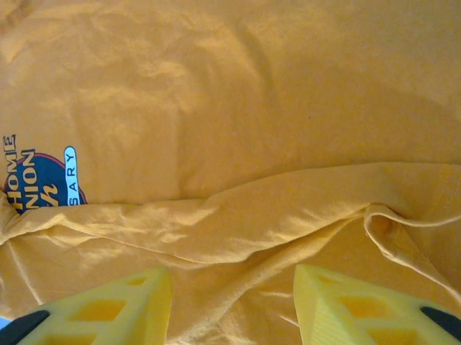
Q: Compute the depth of the cloth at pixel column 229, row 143 in camera coordinates.
A: 0.20 m
